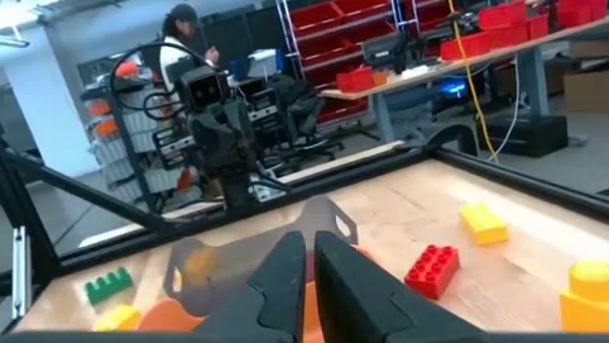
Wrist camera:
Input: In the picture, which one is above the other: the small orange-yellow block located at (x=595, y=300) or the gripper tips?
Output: The gripper tips
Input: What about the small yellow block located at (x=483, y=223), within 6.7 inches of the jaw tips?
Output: No
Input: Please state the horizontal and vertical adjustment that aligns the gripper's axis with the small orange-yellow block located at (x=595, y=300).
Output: Right: 8.3 inches / down: 4.7 inches
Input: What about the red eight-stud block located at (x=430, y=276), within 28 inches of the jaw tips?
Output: Yes
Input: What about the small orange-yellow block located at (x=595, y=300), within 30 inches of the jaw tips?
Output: Yes
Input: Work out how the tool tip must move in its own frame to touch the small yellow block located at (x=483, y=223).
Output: Right: 8.9 inches / down: 5.9 inches / forward: 12.0 inches
